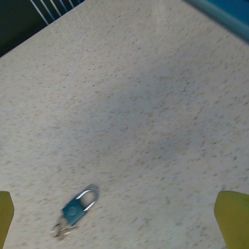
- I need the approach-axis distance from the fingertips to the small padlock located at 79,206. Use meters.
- 0.11 meters
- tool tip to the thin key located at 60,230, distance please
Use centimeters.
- 19 centimeters
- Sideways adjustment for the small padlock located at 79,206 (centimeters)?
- left: 4 centimeters
